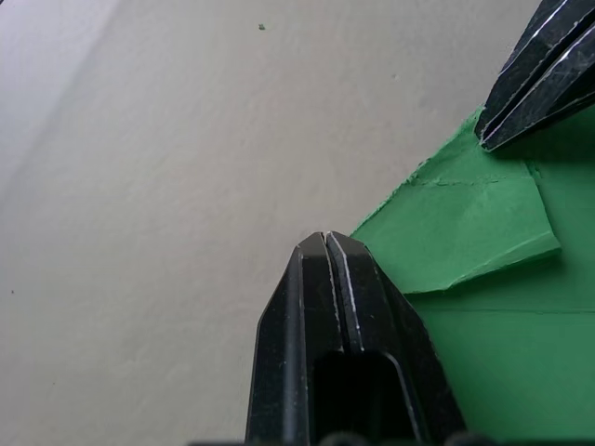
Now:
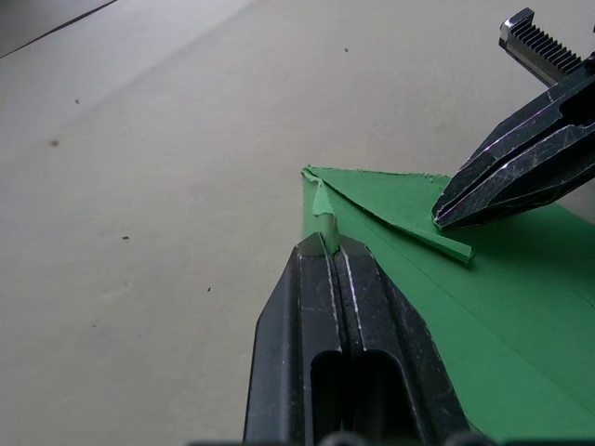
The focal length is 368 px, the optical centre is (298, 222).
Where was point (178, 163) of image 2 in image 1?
[83, 327]
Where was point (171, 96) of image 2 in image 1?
[42, 212]
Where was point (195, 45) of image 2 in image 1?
[50, 109]
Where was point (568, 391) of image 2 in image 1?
out of view
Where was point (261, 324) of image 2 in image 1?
on the gripper
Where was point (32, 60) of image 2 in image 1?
out of view
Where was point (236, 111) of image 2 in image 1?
[136, 200]
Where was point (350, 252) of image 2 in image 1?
on the gripper
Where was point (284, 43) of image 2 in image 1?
[167, 54]
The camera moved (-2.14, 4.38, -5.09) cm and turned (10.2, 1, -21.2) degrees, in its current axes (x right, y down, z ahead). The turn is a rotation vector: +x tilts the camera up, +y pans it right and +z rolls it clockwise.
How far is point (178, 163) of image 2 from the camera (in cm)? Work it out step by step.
Match in image 1: (83, 327)
Lens distortion: small
Corrected for the turn = (83, 327) rotated by (-10.2, -1, 21.2) degrees = (26, 308)
Disparity in x = 26 - 178 = -152 px
Pixels from centre = 26 - 298 = -272 px
Depth = (focal length * move right - pixels from centre * move ahead) / disparity = (368 * (-2.14) - (-272) * (-5.09)) / (-152) = (-787.52 - 1384.48) / (-152) = -2172 / (-152) = 14.3 cm
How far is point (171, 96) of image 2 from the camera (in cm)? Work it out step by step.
Match in image 1: (42, 212)
Lens distortion: small
Corrected for the turn = (42, 212) rotated by (-10.2, -1, 21.2) degrees = (45, 183)
Disparity in x = 45 - 171 = -126 px
Pixels from centre = 45 - 298 = -253 px
Depth = (focal length * move right - pixels from centre * move ahead) / disparity = (368 * (-2.14) - (-253) * (-5.09)) / (-126) = (-787.52 - 1287.77) / (-126) = -2075.29 / (-126) = 16.5 cm
